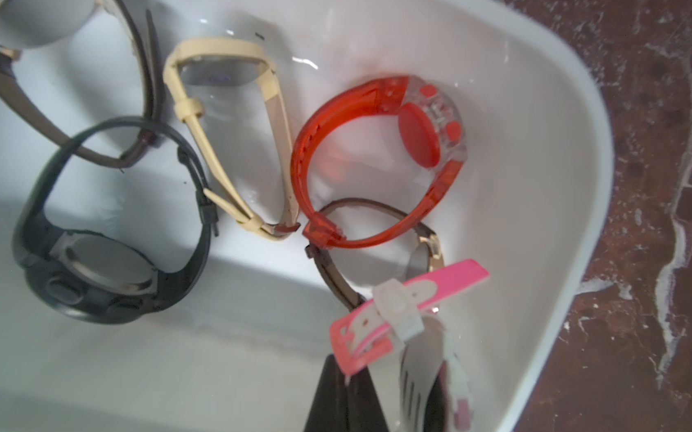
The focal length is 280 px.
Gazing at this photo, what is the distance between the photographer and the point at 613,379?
195mm

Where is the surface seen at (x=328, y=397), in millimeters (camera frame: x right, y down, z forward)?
(-5, 45, 74)

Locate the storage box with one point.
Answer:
(573, 182)

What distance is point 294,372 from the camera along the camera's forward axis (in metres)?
0.141

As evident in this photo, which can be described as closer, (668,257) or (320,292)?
(320,292)

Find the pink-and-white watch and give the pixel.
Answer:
(407, 296)

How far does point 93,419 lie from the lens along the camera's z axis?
9.4 centimetres

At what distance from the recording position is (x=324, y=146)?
139mm

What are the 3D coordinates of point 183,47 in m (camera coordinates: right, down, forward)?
(-0.057, -0.055, 0.094)

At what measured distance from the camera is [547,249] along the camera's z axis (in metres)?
0.103

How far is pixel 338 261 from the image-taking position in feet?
0.497

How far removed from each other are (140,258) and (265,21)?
115mm

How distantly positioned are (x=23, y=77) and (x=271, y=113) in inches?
4.12

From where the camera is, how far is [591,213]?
0.309ft

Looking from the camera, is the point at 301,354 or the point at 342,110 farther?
the point at 301,354

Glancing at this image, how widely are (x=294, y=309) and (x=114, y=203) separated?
0.102m

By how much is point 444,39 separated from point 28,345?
7.30 inches

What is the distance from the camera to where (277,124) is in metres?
0.128

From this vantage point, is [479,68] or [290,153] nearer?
[479,68]
